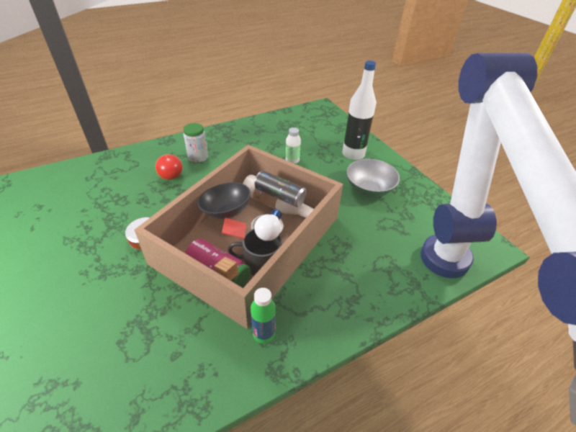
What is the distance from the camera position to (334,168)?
1161 millimetres

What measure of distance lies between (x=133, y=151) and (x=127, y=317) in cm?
62.1

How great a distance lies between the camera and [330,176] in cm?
113.4

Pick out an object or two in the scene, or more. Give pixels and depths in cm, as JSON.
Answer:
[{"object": "block", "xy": [227, 268], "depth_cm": 73.1}, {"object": "jar", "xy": [195, 142], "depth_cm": 110.4}, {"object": "bottle", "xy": [293, 146], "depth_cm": 112.7}, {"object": "can", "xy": [280, 189], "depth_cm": 91.9}]

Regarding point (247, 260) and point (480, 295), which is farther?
point (480, 295)

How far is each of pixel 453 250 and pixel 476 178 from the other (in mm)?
182

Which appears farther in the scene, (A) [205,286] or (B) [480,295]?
(B) [480,295]

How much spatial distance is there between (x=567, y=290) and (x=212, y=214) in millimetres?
657

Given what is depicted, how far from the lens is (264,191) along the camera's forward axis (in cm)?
94.8

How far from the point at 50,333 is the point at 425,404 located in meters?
1.137

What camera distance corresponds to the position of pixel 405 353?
136.1cm

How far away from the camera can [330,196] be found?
884 millimetres

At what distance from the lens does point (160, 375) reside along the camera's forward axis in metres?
0.688

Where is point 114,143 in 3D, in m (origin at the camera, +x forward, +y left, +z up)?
(2.269, 1.079, 0.449)

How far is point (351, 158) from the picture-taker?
119.9cm

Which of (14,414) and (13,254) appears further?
(13,254)

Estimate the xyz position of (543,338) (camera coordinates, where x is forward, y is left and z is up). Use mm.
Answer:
(1422, -992, -474)

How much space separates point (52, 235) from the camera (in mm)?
927
